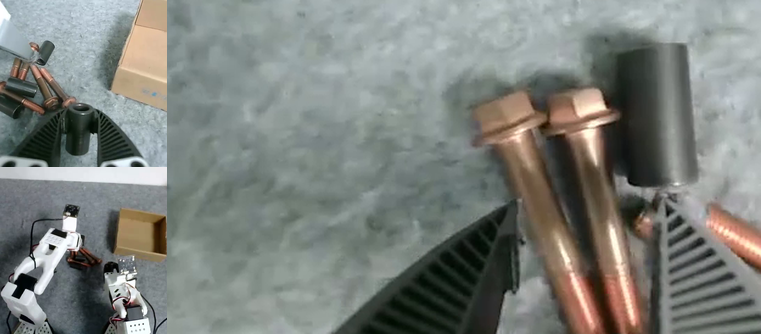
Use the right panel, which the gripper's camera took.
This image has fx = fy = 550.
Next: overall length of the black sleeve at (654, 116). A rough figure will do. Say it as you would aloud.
Three centimetres.
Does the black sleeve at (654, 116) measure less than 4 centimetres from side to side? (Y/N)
Y.
